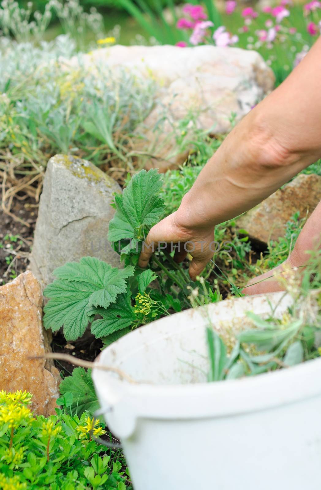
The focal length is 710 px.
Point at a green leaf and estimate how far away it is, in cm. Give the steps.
Position in the image: (82, 294)
Edges: (44, 326), (131, 265)
Apparent size = sqrt((131 - 44)^2 + (326 - 265)^2) = 106 px
Actual size: about 15.1 cm
Depth = focal length * actual size / apparent size = 710 * 15.1 / 106 = 101.1 cm
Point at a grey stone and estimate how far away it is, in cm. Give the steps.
Position in the image: (72, 216)
Edges: (43, 288), (85, 160)
Apparent size = sqrt((85 - 43)^2 + (288 - 160)^2) = 135 px
Actual size: about 21.9 cm
Depth = focal length * actual size / apparent size = 710 * 21.9 / 135 = 115.2 cm
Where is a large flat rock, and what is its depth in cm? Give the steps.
Position in the image: (184, 90)
Edges: (62, 68), (268, 92)
Apparent size = sqrt((268 - 62)^2 + (92 - 68)^2) = 207 px
Actual size: about 44.0 cm
Depth = focal length * actual size / apparent size = 710 * 44.0 / 207 = 150.9 cm
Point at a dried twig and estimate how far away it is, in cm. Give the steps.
Position in the image: (85, 364)
Edges: (29, 357), (136, 382)
Apparent size = sqrt((136 - 29)^2 + (382 - 357)^2) = 110 px
Actual size: about 11.2 cm
Depth = focal length * actual size / apparent size = 710 * 11.2 / 110 = 72.3 cm
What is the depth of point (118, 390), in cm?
71.0
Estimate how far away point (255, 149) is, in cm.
80.6
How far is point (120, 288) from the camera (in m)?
0.979
